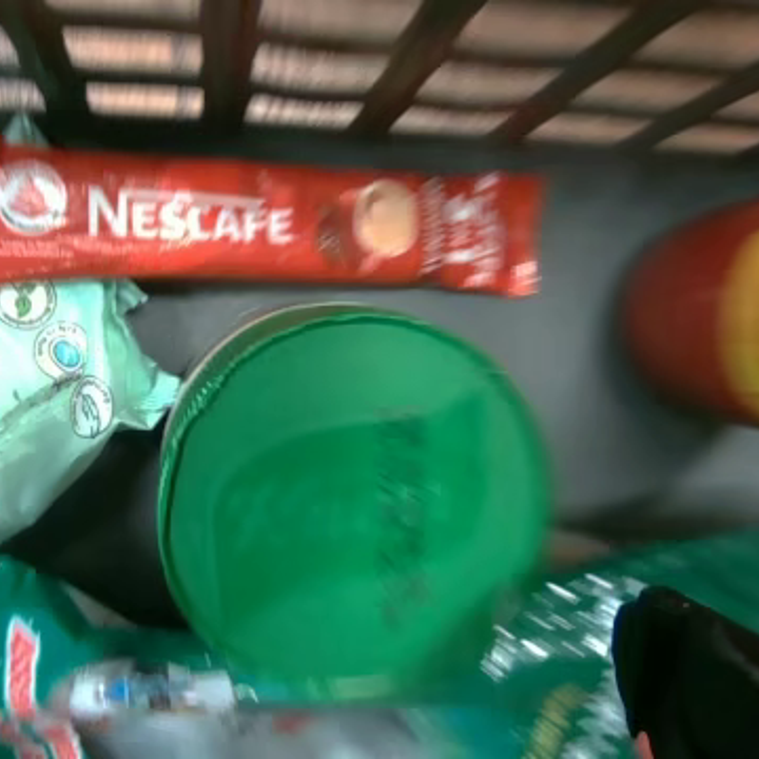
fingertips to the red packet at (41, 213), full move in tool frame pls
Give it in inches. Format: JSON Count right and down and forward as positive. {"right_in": -2.2, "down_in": -1.6, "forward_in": 2.9}
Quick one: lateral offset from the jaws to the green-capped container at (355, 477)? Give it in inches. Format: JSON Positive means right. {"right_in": 0.3}
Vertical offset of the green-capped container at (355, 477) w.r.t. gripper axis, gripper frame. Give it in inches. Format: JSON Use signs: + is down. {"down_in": -0.4}
